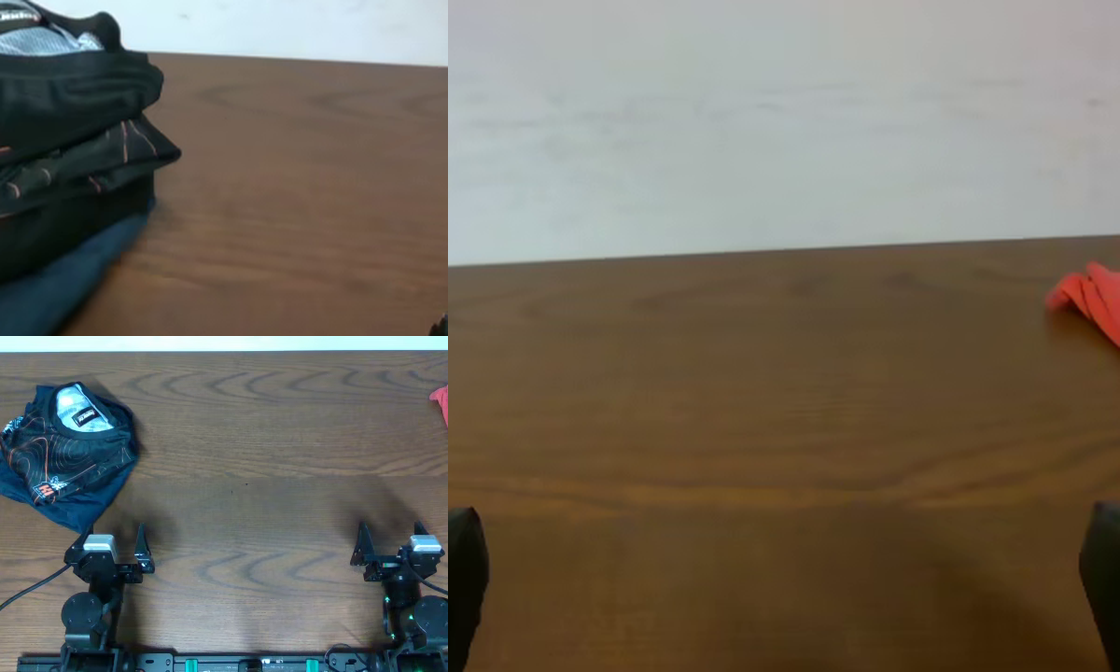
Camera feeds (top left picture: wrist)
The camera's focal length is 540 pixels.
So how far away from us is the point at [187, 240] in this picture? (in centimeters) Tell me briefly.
The point at [187, 240] sits 35.4 centimeters from the camera.

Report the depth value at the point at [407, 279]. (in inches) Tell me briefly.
Looking through the camera, the point at [407, 279] is about 13.7 inches away.

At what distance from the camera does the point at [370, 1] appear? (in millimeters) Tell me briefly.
The camera is separated from the point at [370, 1] by 592 millimeters.

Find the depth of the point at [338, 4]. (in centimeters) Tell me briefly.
The distance between the lens and the point at [338, 4] is 59.1 centimeters.

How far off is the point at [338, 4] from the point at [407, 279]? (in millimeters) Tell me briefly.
A string stretched from the point at [407, 279] to the point at [338, 4] would measure 346 millimeters.

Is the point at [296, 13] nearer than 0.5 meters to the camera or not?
Nope.

